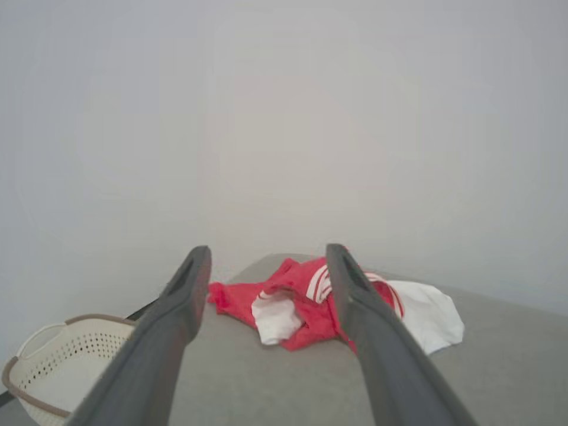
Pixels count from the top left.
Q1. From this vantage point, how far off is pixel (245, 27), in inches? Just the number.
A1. 25.8

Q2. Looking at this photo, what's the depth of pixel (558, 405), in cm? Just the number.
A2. 28.4

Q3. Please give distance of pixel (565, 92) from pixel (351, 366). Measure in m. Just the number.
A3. 0.607

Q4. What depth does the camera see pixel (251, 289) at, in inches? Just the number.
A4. 16.9

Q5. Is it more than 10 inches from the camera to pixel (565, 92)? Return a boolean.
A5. True

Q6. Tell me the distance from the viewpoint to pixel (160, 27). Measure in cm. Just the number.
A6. 69.5

